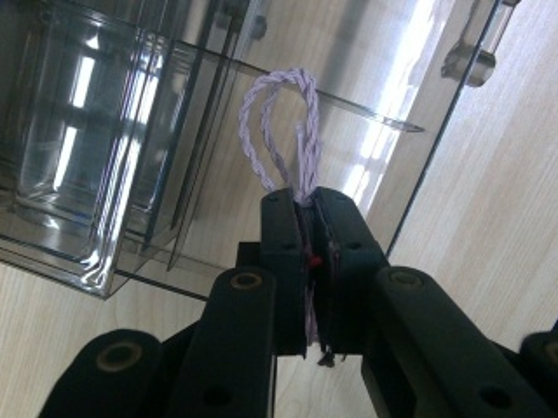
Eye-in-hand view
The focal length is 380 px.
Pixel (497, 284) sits 8.7 in from the camera.
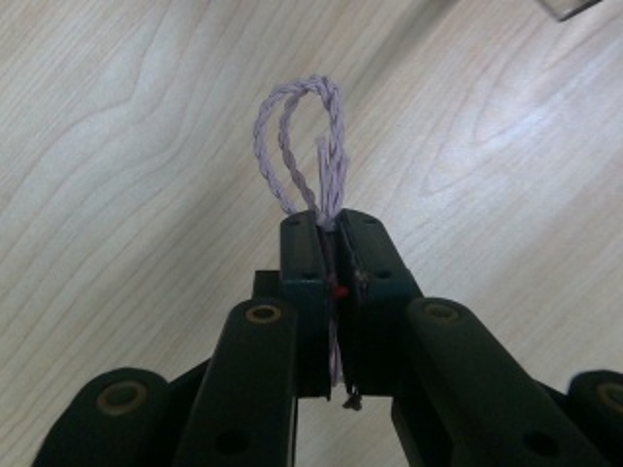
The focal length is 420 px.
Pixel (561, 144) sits 7.0 in from the camera.
